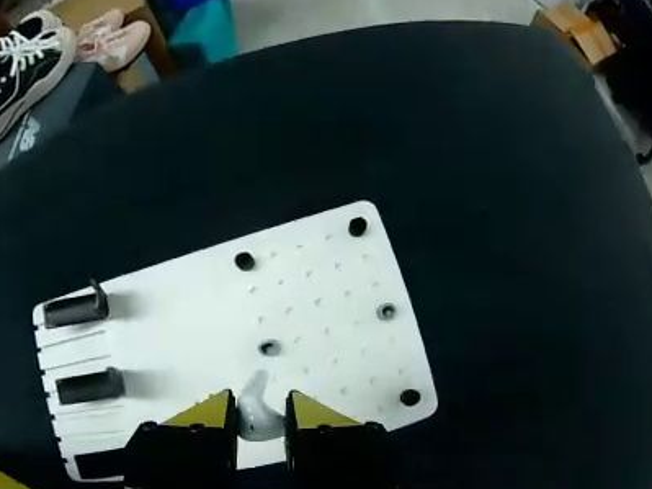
Query: As seen in the photo, which lies farther from the camera: the spot at pixel (107, 287) or the spot at pixel (61, 309)?
Result: the spot at pixel (107, 287)
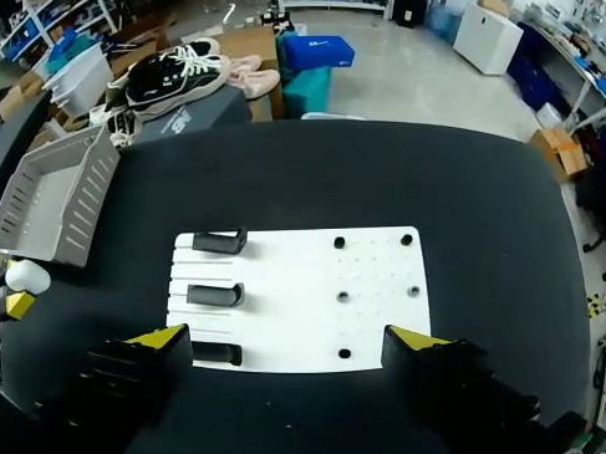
Query: As seen in the photo, which lies farther from the camera: the spot at pixel (256, 336) or the spot at pixel (95, 143)?
Result: the spot at pixel (95, 143)
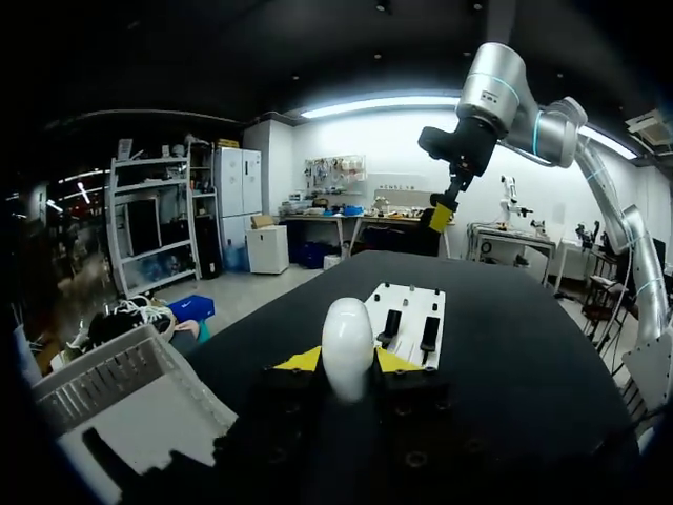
Query: As seen in the photo, which lies farther from the camera: the spot at pixel (306, 109) or the board at pixel (408, 300)?
Result: the spot at pixel (306, 109)
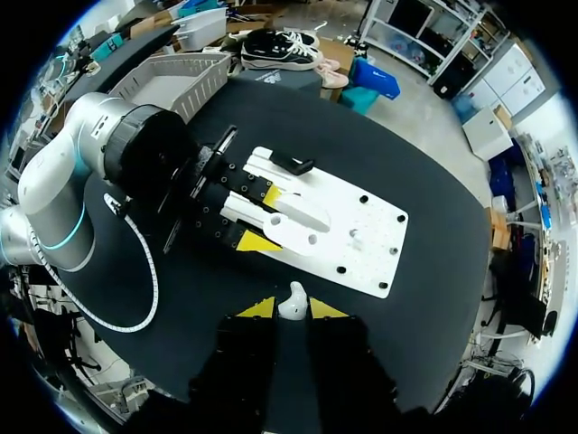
Query: As seen in the photo, which lies farther from the camera: the spot at pixel (294, 265) or the open case at pixel (293, 222)?
Result: the spot at pixel (294, 265)
